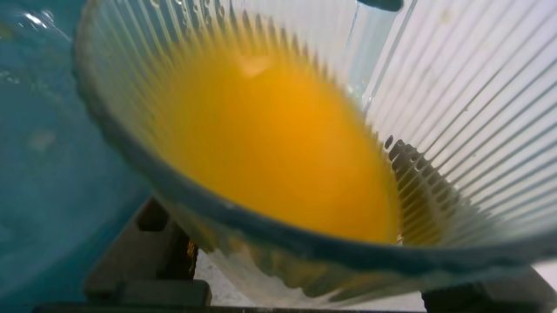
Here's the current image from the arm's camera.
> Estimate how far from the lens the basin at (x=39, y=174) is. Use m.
approximately 0.168m
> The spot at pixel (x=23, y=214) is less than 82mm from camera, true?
no
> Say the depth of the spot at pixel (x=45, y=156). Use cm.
approximately 17.3cm
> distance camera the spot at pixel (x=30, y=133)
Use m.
approximately 0.170m
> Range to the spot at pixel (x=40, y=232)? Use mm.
approximately 161mm
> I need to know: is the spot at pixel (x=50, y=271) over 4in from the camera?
yes
